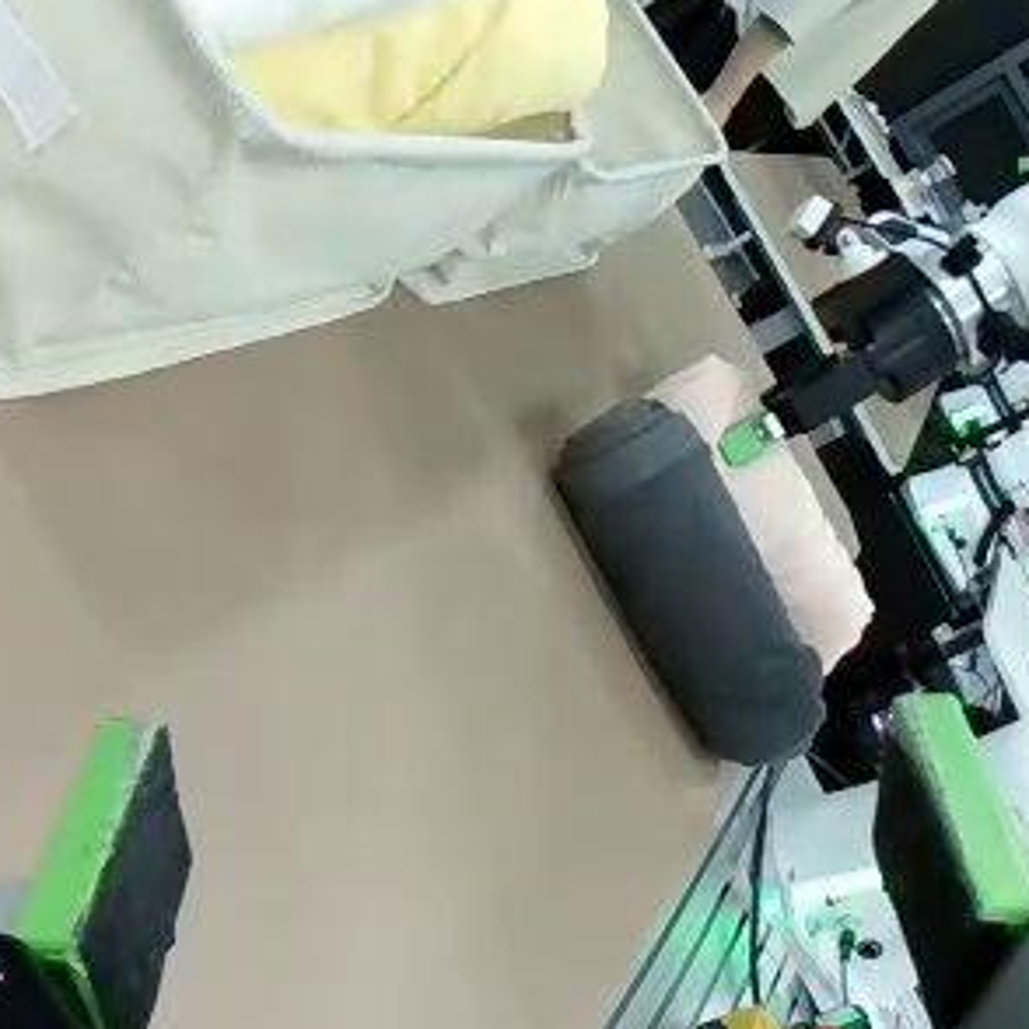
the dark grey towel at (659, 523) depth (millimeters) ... 640
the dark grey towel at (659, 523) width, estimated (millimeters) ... 77
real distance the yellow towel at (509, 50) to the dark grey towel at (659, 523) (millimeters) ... 257
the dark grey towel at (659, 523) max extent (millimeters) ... 206
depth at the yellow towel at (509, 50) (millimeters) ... 506
